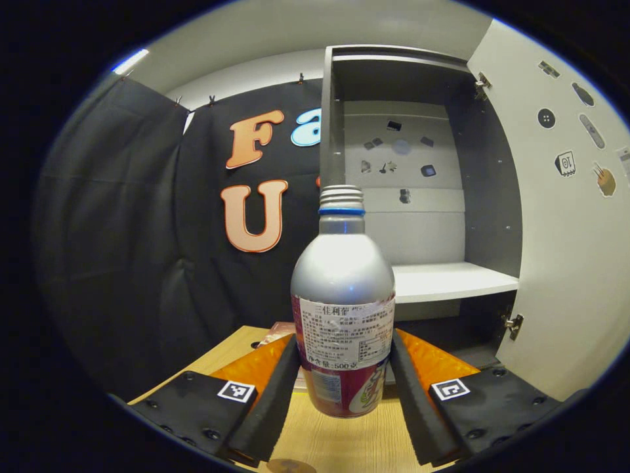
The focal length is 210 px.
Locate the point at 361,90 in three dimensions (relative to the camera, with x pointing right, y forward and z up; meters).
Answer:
(0.119, 0.478, 0.506)

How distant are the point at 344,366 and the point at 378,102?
0.763 m

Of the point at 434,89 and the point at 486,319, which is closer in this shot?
the point at 486,319

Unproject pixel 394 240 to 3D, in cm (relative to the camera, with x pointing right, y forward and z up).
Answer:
(21.1, 53.3, -1.3)

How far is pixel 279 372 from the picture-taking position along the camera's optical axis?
9.0cm

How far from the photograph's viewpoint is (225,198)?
0.812 metres

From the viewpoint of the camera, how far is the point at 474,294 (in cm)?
23.9

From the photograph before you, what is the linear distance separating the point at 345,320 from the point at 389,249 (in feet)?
1.586

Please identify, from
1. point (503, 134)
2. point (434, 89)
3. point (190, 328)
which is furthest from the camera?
point (190, 328)

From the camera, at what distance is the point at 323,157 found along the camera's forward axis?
0.290 meters

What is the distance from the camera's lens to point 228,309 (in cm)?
85.3

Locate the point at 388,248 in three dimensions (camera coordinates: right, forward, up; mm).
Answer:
(196, 539, -38)

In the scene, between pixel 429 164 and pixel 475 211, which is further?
pixel 429 164

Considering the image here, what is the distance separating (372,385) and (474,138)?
604mm

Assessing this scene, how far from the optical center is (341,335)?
93 mm

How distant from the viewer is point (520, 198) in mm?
231

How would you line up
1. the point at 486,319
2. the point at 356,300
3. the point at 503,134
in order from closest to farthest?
the point at 356,300 → the point at 503,134 → the point at 486,319

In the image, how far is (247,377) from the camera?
0.270ft

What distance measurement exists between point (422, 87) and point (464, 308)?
74.2cm

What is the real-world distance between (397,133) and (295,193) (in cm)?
42.4

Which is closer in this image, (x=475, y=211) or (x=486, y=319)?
(x=486, y=319)

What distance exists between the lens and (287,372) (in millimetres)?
97

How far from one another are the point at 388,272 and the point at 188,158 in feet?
3.607
